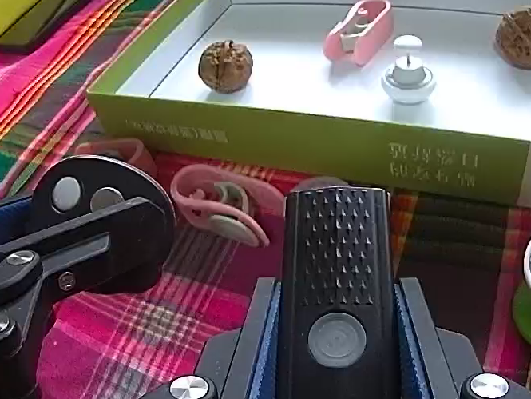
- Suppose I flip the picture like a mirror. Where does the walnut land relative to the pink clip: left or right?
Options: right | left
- right
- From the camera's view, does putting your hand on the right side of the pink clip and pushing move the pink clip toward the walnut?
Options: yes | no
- yes
